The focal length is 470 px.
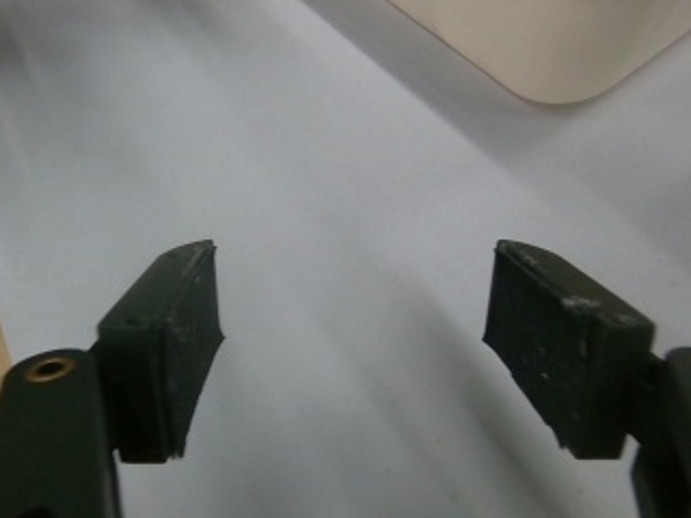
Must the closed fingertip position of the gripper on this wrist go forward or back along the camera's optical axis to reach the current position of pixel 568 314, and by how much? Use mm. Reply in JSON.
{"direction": "back", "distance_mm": 38}

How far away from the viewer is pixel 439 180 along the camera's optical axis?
0.516ft

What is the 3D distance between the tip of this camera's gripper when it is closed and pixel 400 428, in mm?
42

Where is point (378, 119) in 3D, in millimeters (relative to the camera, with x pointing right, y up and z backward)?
(12, 52, -174)

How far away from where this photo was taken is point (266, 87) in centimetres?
19.4

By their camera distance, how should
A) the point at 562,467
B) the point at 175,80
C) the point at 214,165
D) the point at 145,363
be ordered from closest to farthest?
the point at 145,363
the point at 562,467
the point at 214,165
the point at 175,80

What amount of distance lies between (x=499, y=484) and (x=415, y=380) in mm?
32

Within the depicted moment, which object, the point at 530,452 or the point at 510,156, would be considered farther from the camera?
the point at 510,156

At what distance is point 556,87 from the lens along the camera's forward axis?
14.8 cm

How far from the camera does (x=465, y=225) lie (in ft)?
0.486

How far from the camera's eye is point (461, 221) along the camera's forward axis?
0.489ft

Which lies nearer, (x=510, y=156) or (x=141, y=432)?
(x=141, y=432)

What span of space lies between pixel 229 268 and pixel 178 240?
2.5 cm

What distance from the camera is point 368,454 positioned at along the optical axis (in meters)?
0.123

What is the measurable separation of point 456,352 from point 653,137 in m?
0.094

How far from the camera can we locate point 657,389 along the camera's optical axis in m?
0.067

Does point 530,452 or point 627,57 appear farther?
point 627,57

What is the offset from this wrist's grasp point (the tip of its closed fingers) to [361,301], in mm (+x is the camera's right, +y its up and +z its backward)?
(0, -6, -31)

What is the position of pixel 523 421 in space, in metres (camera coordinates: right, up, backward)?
(0.045, -0.041, -0.120)

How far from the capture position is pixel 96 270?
16.8cm

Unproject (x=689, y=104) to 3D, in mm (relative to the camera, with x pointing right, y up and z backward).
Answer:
(110, 49, -153)

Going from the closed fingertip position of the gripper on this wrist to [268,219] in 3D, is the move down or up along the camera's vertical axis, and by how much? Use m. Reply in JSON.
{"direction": "up", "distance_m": 0.020}

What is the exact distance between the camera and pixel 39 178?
7.70 inches

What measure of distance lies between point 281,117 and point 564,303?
0.139m

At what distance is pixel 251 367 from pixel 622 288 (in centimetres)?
10.7

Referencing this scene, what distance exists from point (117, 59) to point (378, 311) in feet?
0.605

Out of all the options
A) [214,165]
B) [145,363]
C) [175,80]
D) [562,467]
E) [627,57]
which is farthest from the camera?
[175,80]
